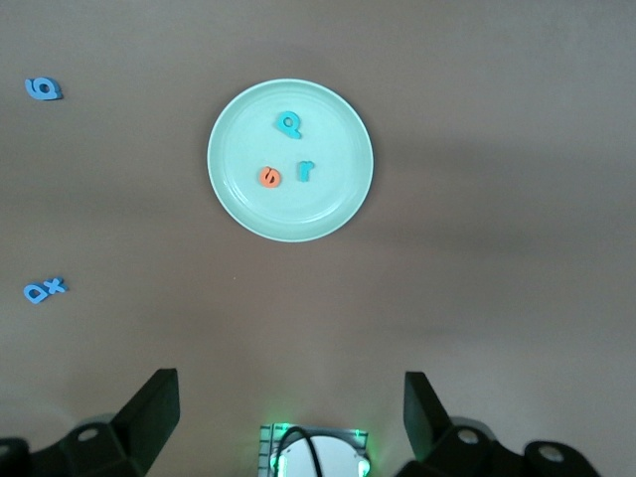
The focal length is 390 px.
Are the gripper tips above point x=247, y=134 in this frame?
No.
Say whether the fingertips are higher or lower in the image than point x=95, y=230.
In the image, the fingertips appear lower than point x=95, y=230.
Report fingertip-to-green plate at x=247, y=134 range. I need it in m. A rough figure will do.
Around 0.36 meters to the green plate at x=247, y=134.
